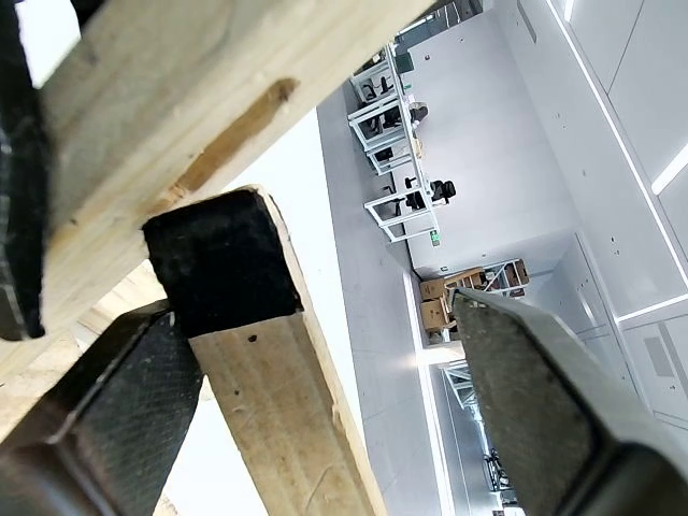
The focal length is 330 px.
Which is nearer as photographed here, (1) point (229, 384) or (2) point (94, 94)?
(2) point (94, 94)

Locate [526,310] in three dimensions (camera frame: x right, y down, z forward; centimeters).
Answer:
(3.9, 0.6, 6.8)

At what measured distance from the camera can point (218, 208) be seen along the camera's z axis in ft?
0.224

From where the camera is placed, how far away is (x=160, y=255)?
0.236 feet

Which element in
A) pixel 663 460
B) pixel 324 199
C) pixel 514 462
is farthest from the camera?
pixel 324 199

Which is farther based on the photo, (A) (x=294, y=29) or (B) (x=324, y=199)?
(B) (x=324, y=199)

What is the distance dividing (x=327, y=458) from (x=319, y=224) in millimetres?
448

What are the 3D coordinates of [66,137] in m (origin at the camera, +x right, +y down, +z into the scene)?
(-0.051, -0.027, 0.061)

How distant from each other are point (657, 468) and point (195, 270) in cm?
8.8

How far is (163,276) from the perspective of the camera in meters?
0.074

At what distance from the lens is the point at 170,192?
75 mm

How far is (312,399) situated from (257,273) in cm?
3.4

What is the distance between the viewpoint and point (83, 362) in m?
0.061

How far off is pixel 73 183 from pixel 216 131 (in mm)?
29

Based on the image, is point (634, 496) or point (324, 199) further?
point (324, 199)

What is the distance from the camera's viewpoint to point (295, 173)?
0.481m

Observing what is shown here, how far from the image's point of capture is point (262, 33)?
61mm

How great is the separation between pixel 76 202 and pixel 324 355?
0.062 m

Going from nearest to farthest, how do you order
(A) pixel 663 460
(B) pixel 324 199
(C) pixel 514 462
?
1. (A) pixel 663 460
2. (C) pixel 514 462
3. (B) pixel 324 199

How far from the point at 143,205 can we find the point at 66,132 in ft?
0.060

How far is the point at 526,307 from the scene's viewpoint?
70 millimetres

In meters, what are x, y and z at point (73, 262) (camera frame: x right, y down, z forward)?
(-0.062, -0.004, 0.076)

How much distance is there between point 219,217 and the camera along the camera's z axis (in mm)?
69
